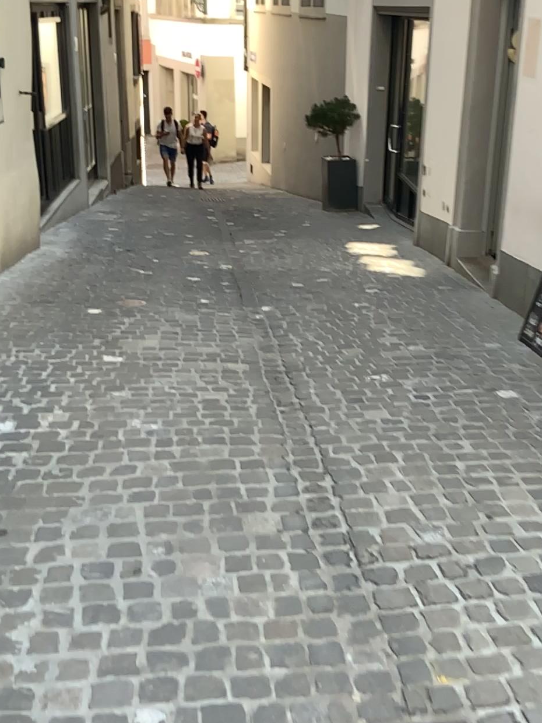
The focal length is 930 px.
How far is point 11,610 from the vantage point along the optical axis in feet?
7.92

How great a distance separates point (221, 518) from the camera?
2.88 meters

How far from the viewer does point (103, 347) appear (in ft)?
15.4

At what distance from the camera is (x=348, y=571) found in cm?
259

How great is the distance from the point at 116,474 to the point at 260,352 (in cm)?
163

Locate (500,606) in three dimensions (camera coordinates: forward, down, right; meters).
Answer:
(2.40, 0.63, 0.60)

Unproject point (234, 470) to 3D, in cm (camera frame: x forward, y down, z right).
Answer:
(321, 37, -12)

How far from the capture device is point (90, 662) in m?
2.22

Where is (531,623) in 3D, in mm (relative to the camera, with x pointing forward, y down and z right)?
(2324, 657, 654)

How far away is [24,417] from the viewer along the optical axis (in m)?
3.68

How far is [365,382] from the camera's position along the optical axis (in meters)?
4.19

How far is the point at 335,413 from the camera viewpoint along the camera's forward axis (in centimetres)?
378

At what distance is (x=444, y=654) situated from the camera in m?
2.24
